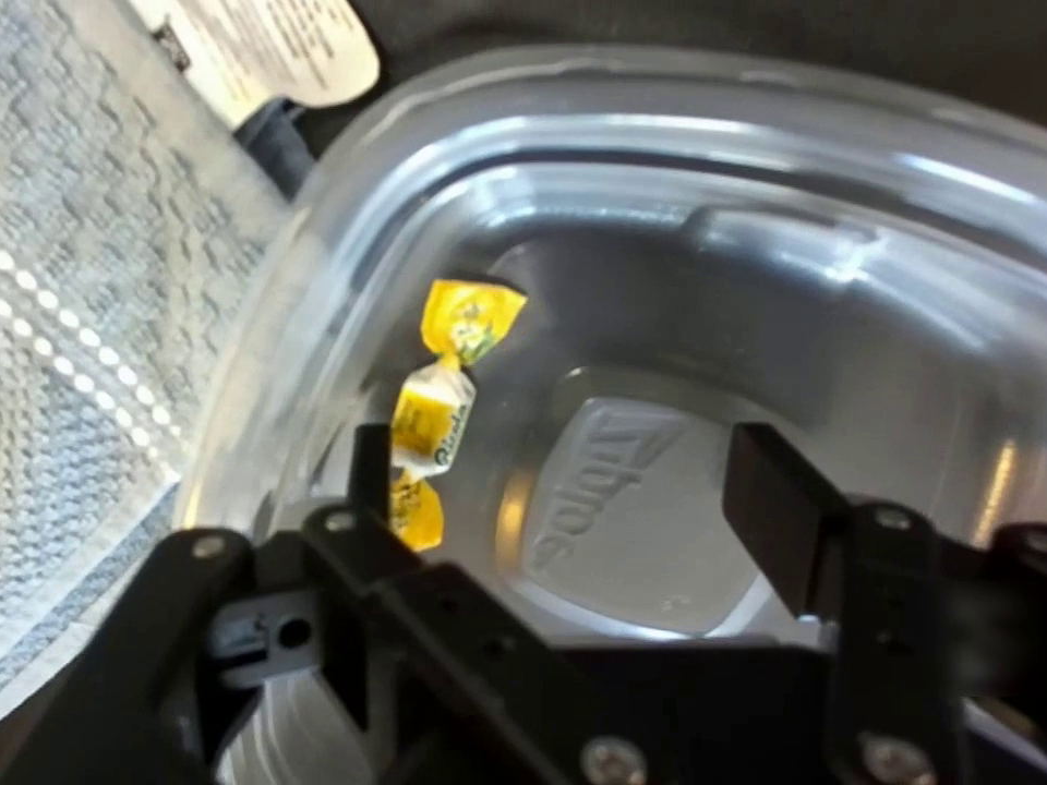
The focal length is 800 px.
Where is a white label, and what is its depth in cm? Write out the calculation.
Position in the image: (268, 47)
Opposite edges: (177, 64), (377, 64)
Size in the image = 377 − 177 = 200 px
Physical size ≈ 3.6 cm
Depth = focal length × physical size ÷ size in the image = 800 × 3.6 ÷ 200 = 14.4 cm
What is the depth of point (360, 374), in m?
0.160
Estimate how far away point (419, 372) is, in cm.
15.8
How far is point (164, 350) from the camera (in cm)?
16.7
